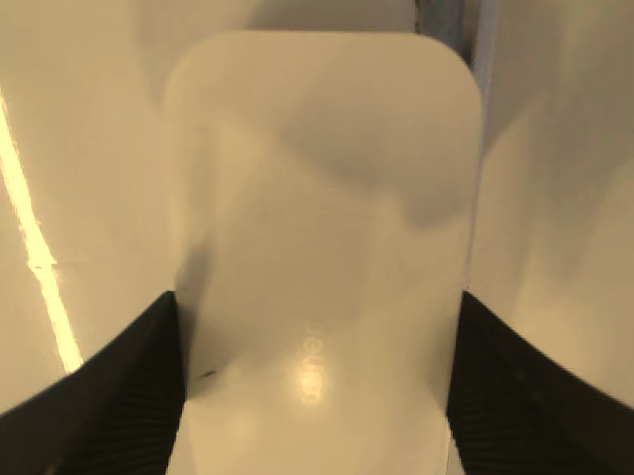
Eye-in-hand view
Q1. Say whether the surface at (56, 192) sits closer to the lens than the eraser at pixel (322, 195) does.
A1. no

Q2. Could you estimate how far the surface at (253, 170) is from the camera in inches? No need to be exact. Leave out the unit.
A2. 4

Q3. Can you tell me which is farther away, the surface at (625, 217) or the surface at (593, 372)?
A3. surface at (593, 372)

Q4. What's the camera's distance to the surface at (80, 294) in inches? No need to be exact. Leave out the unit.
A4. 6

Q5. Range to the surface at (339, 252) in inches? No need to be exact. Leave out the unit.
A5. 4

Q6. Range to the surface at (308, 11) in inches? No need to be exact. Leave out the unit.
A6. 4

